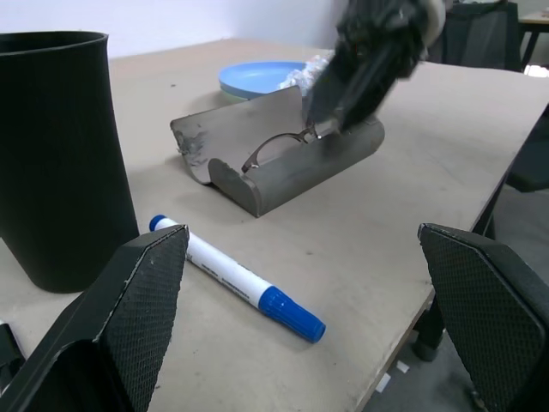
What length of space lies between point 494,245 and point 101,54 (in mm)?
153

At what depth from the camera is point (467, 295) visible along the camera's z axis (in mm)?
77

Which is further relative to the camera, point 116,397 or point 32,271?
point 32,271

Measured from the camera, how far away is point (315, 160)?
9.76 inches

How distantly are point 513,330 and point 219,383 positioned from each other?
106 millimetres

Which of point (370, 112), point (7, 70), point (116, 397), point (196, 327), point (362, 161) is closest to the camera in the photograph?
point (116, 397)

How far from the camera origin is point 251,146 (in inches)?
11.61

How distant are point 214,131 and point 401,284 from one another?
17.7 cm

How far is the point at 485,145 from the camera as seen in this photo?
0.33 meters

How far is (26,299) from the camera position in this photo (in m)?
0.17

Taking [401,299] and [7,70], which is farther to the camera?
[401,299]

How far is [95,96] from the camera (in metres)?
0.14

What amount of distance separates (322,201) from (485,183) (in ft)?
0.44

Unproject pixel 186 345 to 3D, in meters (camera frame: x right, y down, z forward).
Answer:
(-0.040, 0.059, 0.146)

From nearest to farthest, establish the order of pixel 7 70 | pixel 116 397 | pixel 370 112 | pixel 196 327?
pixel 116 397 < pixel 7 70 < pixel 196 327 < pixel 370 112

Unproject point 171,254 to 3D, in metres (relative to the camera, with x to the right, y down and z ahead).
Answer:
(-0.028, 0.012, 0.089)

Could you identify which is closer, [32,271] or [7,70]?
[7,70]

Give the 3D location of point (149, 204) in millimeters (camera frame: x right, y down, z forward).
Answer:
(-91, -3, 239)

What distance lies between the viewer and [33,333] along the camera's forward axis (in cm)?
15.1

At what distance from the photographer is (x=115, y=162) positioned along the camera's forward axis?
0.16 metres

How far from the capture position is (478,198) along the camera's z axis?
0.808 feet

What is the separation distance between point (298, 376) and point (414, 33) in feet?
0.72

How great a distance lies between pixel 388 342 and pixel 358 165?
169 mm
